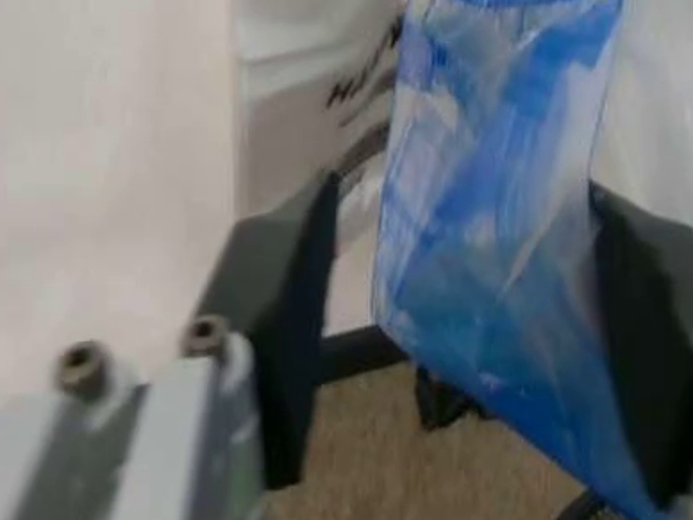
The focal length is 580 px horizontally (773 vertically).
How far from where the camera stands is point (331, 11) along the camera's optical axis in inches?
10.89

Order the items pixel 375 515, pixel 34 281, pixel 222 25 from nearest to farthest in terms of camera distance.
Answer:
pixel 222 25 < pixel 34 281 < pixel 375 515

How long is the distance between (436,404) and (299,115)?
1.115 feet

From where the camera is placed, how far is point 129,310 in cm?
43.6

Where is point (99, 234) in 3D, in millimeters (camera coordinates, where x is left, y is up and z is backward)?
(156, 12, -386)

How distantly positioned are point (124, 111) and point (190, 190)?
0.061 m

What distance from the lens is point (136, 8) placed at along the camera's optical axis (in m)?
0.302

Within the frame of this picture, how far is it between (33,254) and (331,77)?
0.706ft

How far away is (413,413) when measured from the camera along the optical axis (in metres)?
0.575

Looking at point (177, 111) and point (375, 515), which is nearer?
point (177, 111)

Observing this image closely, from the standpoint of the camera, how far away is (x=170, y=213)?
39.2 centimetres

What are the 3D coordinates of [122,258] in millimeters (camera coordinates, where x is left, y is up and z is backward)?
(148, 1, -404)

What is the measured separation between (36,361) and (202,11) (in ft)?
0.811

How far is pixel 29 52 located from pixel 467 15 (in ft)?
0.817

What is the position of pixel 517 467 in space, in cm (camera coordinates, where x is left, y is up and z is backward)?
(-16.7, -15.1, -55.9)

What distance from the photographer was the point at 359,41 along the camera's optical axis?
29.5cm

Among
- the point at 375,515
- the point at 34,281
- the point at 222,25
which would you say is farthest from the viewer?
the point at 375,515

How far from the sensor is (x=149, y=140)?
0.353 meters

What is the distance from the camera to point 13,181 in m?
0.344

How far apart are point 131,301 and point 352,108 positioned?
209 mm

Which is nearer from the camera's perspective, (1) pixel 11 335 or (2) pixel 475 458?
(1) pixel 11 335

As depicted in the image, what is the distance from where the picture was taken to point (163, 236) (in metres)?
0.402

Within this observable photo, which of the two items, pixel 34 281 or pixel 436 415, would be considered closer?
pixel 34 281
